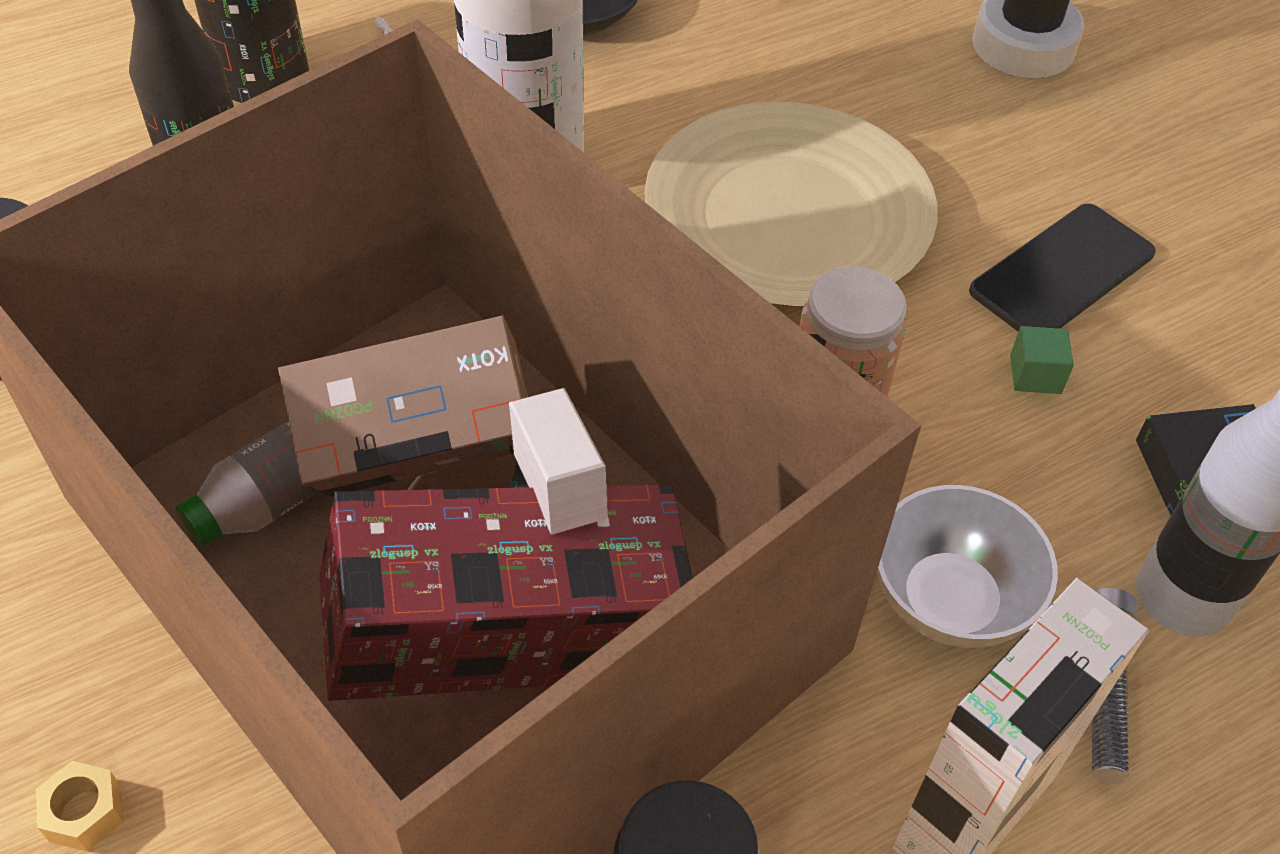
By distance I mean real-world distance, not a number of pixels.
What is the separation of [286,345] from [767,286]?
1.095ft

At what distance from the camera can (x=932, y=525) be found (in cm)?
86.6

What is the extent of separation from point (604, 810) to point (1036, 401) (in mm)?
437

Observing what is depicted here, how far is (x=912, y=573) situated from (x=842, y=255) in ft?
0.892

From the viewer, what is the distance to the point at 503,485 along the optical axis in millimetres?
894

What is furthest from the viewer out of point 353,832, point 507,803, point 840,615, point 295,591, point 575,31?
point 575,31

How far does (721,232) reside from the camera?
1036mm

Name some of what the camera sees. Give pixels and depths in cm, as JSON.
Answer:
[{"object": "block", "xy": [559, 460], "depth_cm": 66.7}, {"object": "phone", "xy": [1062, 270], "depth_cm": 101.5}]

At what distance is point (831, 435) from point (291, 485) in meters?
0.340

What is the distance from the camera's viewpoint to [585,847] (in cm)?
71.2

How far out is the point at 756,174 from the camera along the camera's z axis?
3.526 ft

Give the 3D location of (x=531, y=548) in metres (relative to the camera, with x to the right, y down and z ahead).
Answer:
(-0.053, 0.059, 0.678)

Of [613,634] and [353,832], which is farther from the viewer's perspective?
[613,634]

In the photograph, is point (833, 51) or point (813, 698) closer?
point (813, 698)

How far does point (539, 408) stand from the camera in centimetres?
69.4

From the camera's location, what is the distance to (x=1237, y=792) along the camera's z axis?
2.569 ft

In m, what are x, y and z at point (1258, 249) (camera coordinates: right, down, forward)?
(0.462, -0.133, 1.045)

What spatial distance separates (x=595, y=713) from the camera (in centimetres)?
60.0
